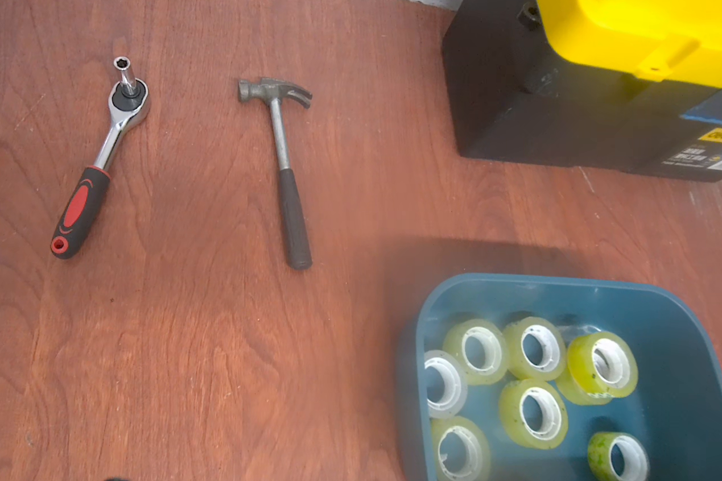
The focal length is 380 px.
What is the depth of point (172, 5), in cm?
37.0
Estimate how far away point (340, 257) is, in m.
0.33
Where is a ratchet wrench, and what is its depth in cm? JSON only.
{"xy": [128, 100], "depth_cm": 31.4}
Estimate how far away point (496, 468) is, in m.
0.30
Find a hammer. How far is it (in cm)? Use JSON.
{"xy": [272, 88], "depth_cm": 34.4}
